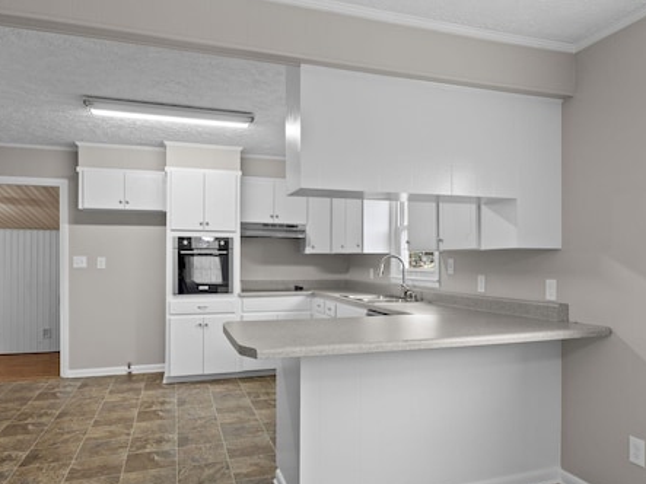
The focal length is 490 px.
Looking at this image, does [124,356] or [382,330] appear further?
[124,356]

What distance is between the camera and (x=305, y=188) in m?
2.39

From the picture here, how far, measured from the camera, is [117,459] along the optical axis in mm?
3060

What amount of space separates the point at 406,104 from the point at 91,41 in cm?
176

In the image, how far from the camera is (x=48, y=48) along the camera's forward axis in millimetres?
2913

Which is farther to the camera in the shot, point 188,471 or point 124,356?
point 124,356

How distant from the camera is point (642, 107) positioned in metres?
2.32

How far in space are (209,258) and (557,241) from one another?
3.41 m

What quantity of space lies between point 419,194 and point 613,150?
39.2 inches

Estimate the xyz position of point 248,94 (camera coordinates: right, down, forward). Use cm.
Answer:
(-53, -106, 362)

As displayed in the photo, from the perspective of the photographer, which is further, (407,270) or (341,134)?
(407,270)

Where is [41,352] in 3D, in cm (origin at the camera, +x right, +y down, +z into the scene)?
(-381, 150, 677)

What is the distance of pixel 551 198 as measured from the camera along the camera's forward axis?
9.12 ft

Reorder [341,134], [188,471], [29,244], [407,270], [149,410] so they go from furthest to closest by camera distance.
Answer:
[29,244]
[407,270]
[149,410]
[188,471]
[341,134]

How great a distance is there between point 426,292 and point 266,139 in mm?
2171

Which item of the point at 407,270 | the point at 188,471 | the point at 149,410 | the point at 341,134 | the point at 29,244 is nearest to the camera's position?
the point at 341,134

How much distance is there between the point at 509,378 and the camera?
8.58 feet

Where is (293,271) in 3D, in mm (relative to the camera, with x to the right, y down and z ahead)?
(-354, 375, 6099)

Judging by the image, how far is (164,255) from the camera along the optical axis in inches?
217

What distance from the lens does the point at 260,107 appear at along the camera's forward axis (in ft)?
12.8

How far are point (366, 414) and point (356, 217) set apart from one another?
3452 millimetres

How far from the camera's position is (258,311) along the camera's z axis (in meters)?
5.24

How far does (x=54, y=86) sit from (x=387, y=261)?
3345 mm
